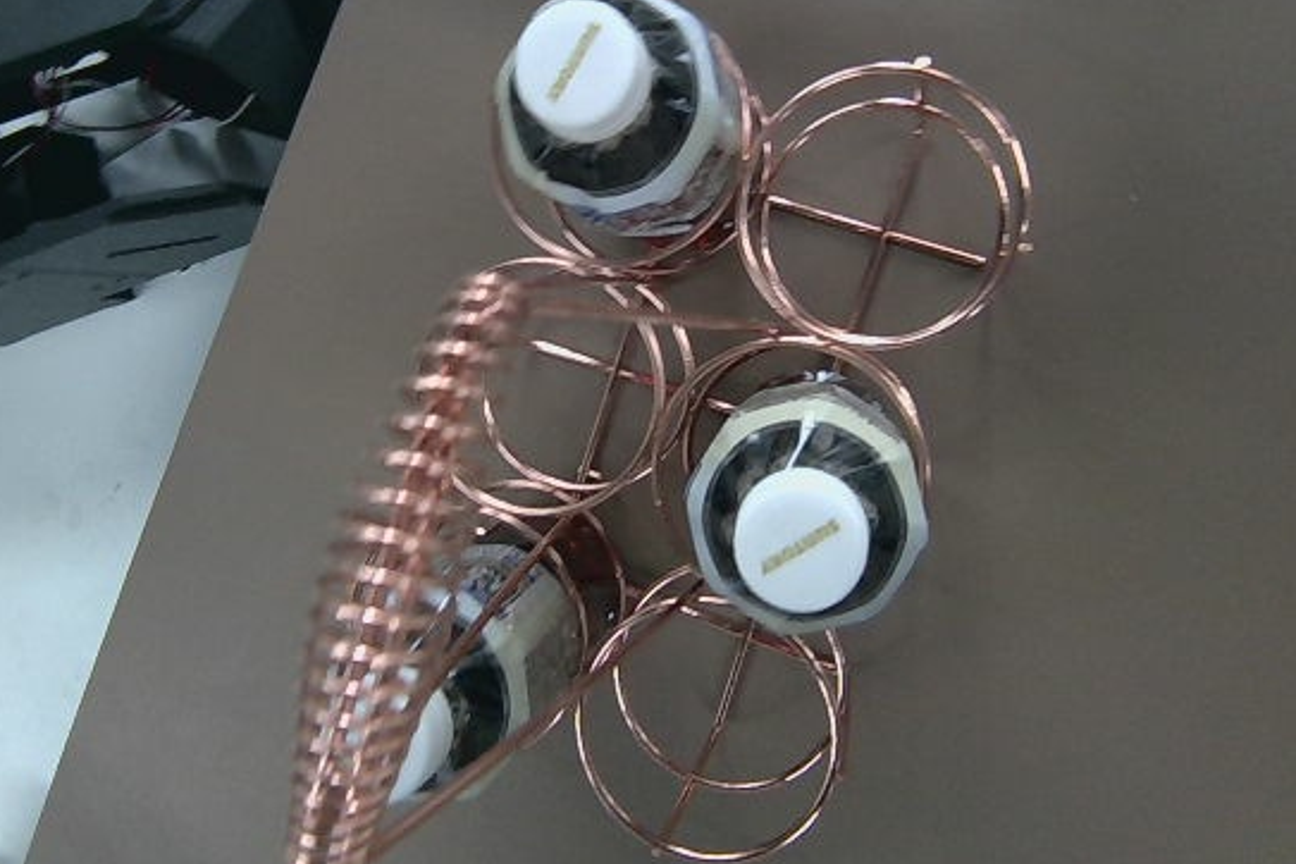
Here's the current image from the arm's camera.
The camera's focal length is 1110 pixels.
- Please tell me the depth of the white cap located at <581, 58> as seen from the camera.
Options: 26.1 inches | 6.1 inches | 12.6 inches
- 12.6 inches
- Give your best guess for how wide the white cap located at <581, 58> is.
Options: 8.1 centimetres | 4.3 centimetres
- 4.3 centimetres
